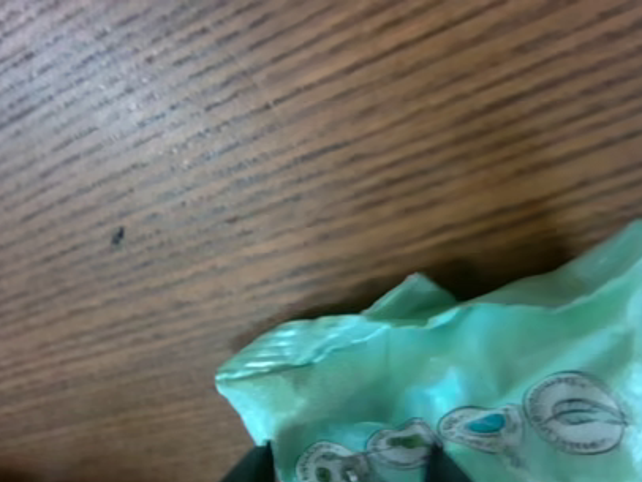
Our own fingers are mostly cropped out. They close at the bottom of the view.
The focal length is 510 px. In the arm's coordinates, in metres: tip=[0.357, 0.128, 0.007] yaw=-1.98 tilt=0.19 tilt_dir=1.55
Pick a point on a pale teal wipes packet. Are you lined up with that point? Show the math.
Pale teal wipes packet: at (528, 373)
Spot straight below the gripper: (348, 471)
Gap right in the picture: about 0.028 m
Gap up in the picture: about 0.025 m
Picture right, in the arm's axes = (cos(yaw), sin(yaw)) = (cos(-1.98), sin(-1.98)) = (-0.398, -0.917)
Picture up, in the arm's axes = (-sin(yaw), cos(yaw)) = (0.917, -0.398)
Move = gap right * picture right + gap up * picture up = 0.028 * (-0.398, -0.917) + 0.025 * (0.917, -0.398) = (0.012, -0.036) m
Goal = tip + move = (0.357, 0.128) + (0.012, -0.036) = (0.369, 0.092) m
Length of the move = sqrt(0.012^2 + (-0.036)^2) = 0.038 m
Lined up (within 0.02 m)? 0.038 >= 0.02, so no
